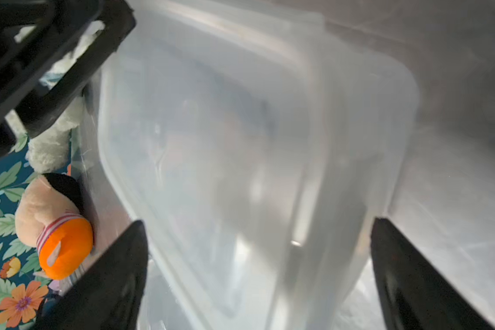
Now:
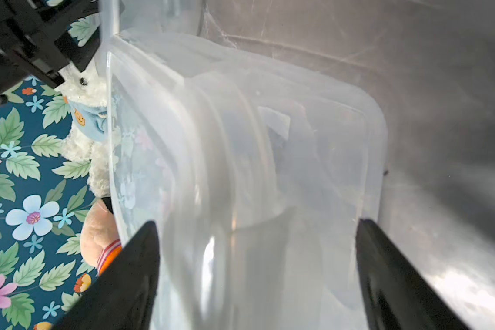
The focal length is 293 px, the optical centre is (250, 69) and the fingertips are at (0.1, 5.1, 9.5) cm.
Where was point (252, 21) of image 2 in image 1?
out of view
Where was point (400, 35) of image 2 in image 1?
[417, 5]
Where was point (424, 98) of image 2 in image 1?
[435, 58]
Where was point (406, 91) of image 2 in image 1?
[419, 53]
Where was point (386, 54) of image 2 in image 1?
[403, 21]
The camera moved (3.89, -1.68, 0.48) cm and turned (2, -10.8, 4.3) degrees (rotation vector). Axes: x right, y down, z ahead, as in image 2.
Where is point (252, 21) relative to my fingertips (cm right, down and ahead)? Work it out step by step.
Same point in image 1: out of view, so can't triangulate
Depth ~ 19.1 cm
Right of the camera = (x - centre x) * depth / focal length = (252 - 250) * 19.1 / 293 = 0.1 cm
Down from the camera = (y - centre y) * depth / focal length = (21 - 69) * 19.1 / 293 = -3.1 cm
Offset = (right, down, depth) - fingertips = (0.1, -3.1, 19.1) - (0.1, 5.1, 9.5) = (0.0, -8.2, 9.6) cm
Is that point where the fingertips would close? no
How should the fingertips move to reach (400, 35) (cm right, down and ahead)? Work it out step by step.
Same point in image 1: (417, 5)
Lens distortion: small
Without the rotation = (417, 5) rotated by (-2, 10.8, -4.3) degrees = (492, -9)
Disparity in x = 492 - 400 = 92 px
Pixels from centre = 492 - 250 = 242 px
Depth = (focal length * move right - pixels from centre * move ahead) / disparity = (293 * 3.89 - 242 * 0.48) / 92 = (1139.77 - 116.16) / 92 = 1023.61 / 92 = 11.1 cm
Right of the camera = (x - centre x) * depth / focal length = (400 - 250) * 11.1 / 293 = 5.7 cm
Down from the camera = (y - centre y) * depth / focal length = (35 - 69) * 11.1 / 293 = -1.3 cm
Offset = (right, down, depth) - fingertips = (5.7, -1.3, 11.1) - (0.1, 5.1, 9.5) = (5.6, -6.4, 1.6) cm
Is that point where the fingertips would close? no
